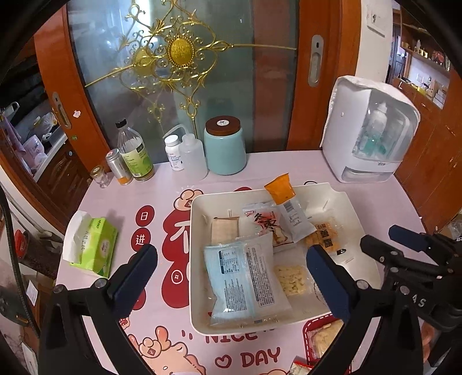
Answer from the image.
[request] If two balls were rolled at equal speed straight from the camera, one to the pale blue pack at column 242, row 283 and one to the teal jar, which object would be hit first, the teal jar or the pale blue pack at column 242, row 283?
[reply] the pale blue pack
[request] If this image were projected onto a thin screen and watched from behind the screen, would the teal jar appear to the right or left of the green tissue pack at column 92, row 248?
[reply] left
[request] Poking the white cabinet at column 372, row 130 so it moves toward the image's vertical centre line: right or left side?
[reply] right
[request] One statement says the white cabinet at column 372, row 130 is right of the image centre; another says it is left. Which should be accepted, the first or the second?
[reply] the first
[request] If you swept your gaze across the photo from one side edge to the other, which edge, right or left, should you start from to reach the green tissue pack at column 92, row 248 as early as possible?
[reply] left
